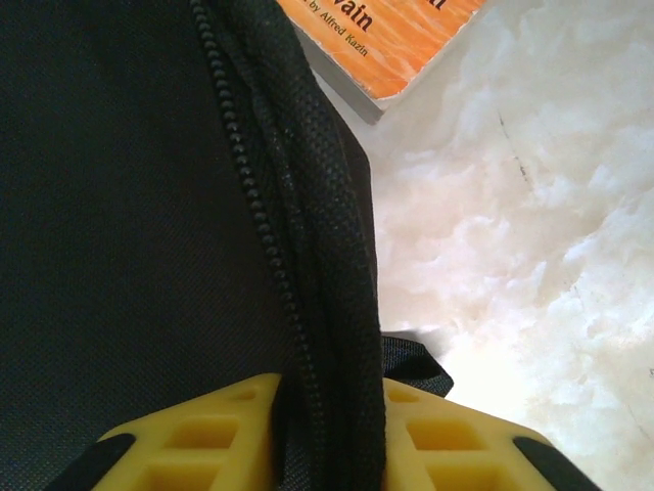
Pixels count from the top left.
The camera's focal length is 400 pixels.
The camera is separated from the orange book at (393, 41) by 15.4 centimeters.
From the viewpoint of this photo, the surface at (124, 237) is 12.8 centimeters away.
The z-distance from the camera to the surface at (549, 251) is 18.4 centimeters.
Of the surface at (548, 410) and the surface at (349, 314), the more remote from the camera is the surface at (548, 410).
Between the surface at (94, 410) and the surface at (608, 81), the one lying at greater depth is the surface at (608, 81).
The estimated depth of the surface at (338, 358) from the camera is 6.3 centimeters.
